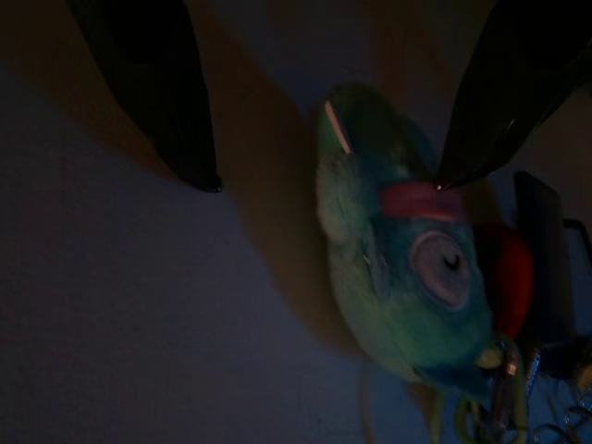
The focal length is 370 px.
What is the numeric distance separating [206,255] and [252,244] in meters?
0.015

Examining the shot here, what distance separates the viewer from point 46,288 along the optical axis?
0.081 m

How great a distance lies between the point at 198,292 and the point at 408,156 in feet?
0.235

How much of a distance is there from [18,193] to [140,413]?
57 mm

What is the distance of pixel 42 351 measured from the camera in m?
0.078

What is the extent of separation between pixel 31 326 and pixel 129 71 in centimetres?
5.7

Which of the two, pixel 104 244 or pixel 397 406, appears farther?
pixel 397 406

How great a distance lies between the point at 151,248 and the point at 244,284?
0.028 metres

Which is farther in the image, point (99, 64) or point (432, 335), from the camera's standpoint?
point (432, 335)

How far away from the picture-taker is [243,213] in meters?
0.110

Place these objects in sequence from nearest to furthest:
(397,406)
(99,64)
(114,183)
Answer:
(99,64) → (114,183) → (397,406)

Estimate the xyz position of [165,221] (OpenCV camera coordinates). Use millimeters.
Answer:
(-35, -2, 98)

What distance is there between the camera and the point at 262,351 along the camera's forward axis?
0.106m

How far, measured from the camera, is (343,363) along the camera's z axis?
121mm

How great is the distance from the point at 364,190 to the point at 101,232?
6.9 cm

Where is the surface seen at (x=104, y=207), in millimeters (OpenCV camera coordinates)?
(-48, -5, 91)

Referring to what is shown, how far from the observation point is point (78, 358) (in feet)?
0.266

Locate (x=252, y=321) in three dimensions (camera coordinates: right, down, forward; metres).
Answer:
(-0.013, 0.027, 0.106)

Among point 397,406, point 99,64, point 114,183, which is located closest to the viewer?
point 99,64

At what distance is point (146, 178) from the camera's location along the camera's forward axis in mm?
97

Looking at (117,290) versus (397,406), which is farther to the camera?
(397,406)

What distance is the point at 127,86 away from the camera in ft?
0.224

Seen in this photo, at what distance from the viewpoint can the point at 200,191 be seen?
103mm
